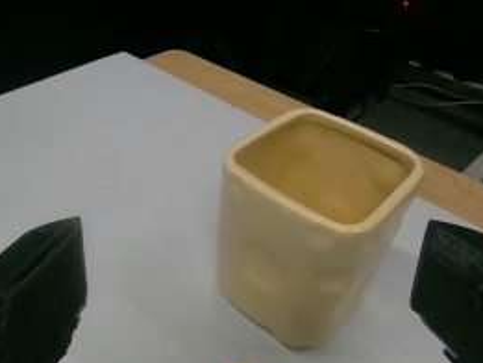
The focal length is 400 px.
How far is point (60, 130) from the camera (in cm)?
41.1
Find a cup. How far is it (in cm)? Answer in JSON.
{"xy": [311, 223], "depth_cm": 17.2}
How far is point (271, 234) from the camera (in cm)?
19.3
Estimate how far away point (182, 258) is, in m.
0.297
